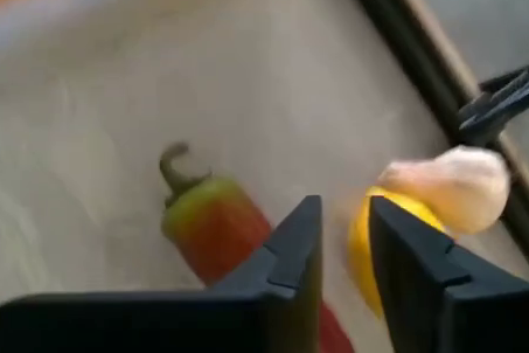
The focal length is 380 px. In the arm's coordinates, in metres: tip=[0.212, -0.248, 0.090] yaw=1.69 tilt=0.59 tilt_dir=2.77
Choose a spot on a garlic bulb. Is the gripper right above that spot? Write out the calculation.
Garlic bulb: pixel (451, 186)
Going straight down, the gripper lands at: (282, 209)
Error right in the picture ≈ 0.082 m
Error up in the picture ≈ 0.011 m
Picture right, in the arm's axes = (cos(yaw), sin(yaw)) = (cos(1.69), sin(1.69)) = (-0.119, 0.993)
Picture up, in the arm's axes = (-sin(yaw), cos(yaw)) = (-0.993, -0.119)
Move = error right × picture right + error up × picture up = 0.082 × (-0.119, 0.993) + 0.011 × (-0.993, -0.119) = (-0.021, 0.080) m
New position = tip + move = (0.212, -0.248) + (-0.021, 0.080) = (0.191, -0.168) m
Length of the move = √((-0.021)² + 0.080²) = 0.083 m
Lined up (within 0.02 m)? 0.083 ≥ 0.02, so no
